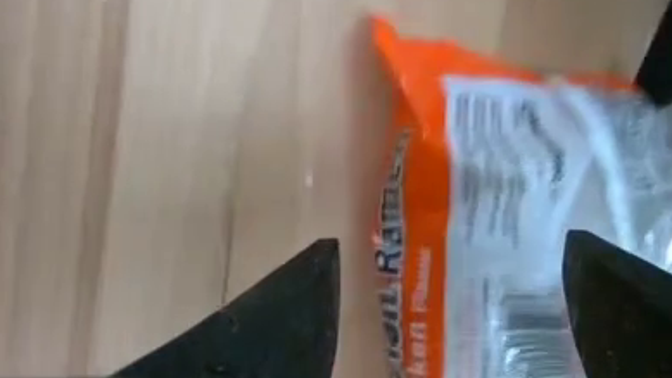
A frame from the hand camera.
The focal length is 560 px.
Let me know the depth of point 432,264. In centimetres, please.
Point 432,264 sits about 11.3cm away.
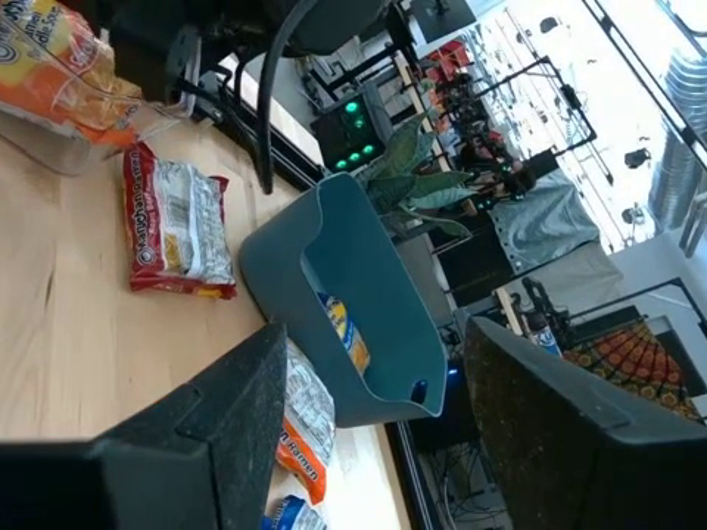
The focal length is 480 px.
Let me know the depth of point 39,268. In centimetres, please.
Point 39,268 sits about 29.7cm away.
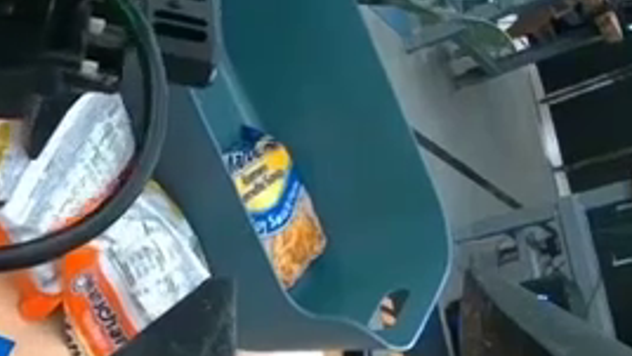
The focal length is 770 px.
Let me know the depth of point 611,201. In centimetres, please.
Point 611,201 sits about 311.2cm away.
